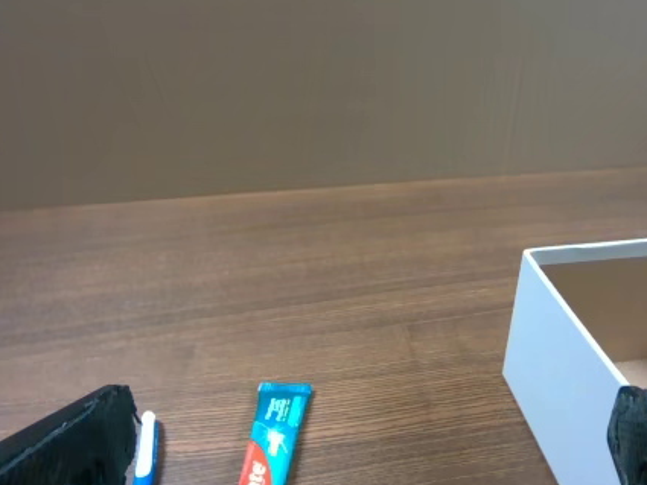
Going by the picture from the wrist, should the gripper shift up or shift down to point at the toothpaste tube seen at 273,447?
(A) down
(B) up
(A) down
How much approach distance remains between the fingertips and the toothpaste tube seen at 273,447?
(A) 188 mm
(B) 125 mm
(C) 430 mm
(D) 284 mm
(B) 125 mm
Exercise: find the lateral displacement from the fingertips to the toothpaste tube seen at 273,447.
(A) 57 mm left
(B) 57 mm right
(A) 57 mm left
